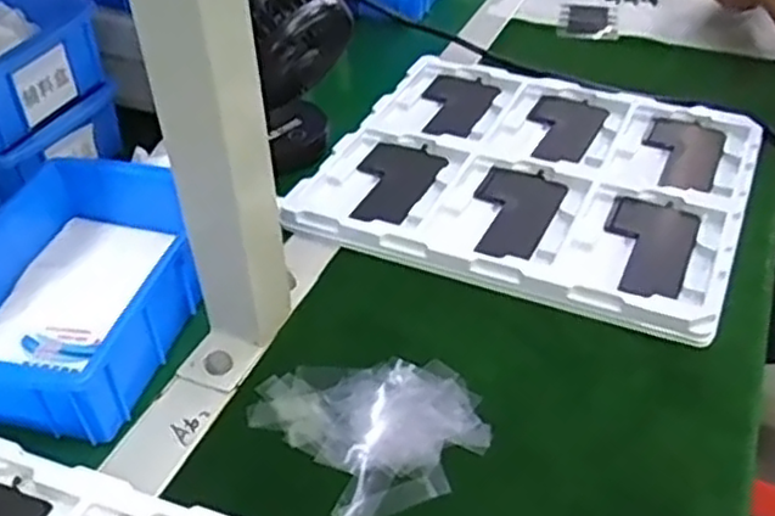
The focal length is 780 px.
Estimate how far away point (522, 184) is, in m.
0.603
